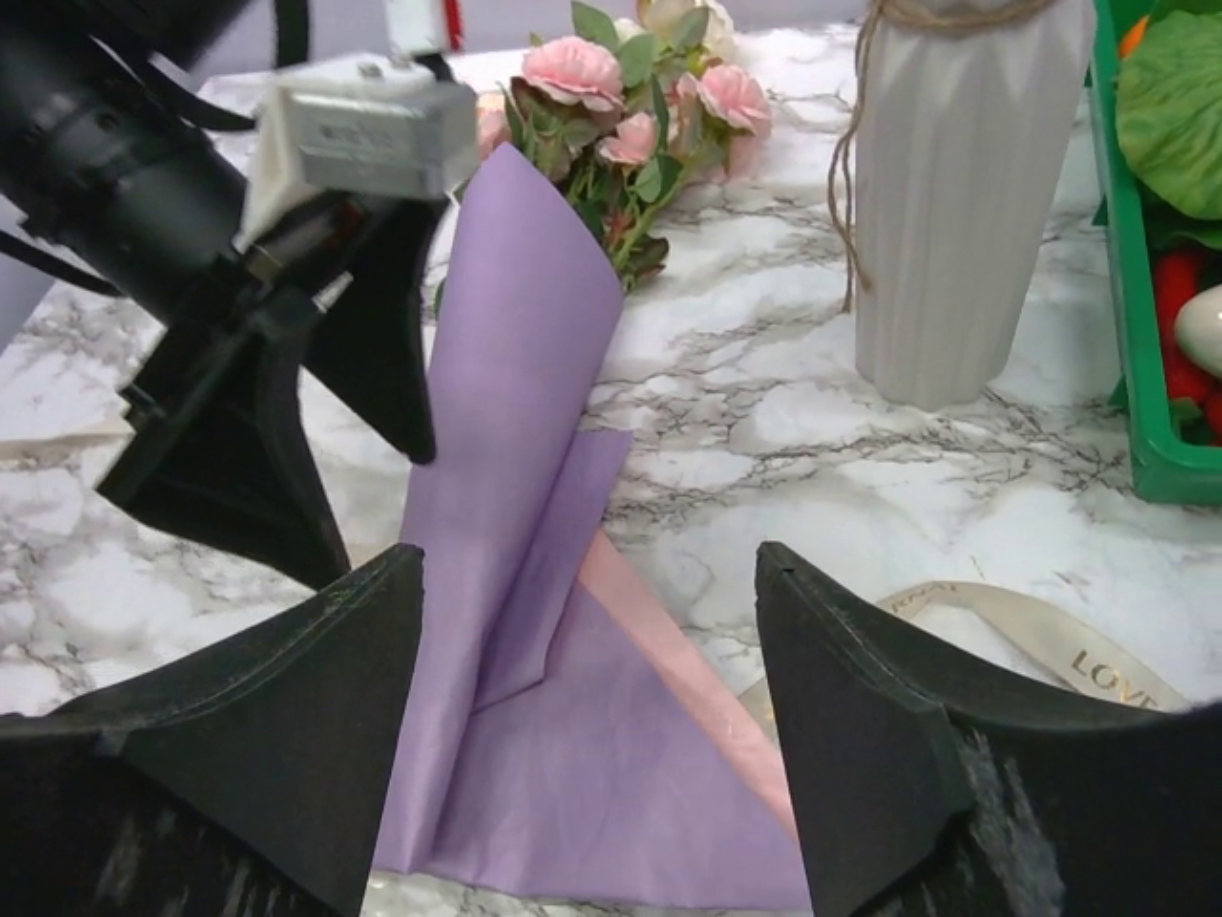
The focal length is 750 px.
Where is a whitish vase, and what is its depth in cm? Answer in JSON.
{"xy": [965, 128], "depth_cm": 26.3}
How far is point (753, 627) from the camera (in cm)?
38.0
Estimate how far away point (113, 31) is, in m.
0.223
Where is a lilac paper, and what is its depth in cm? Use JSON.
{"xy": [554, 772], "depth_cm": 37.0}
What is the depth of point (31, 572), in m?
0.532
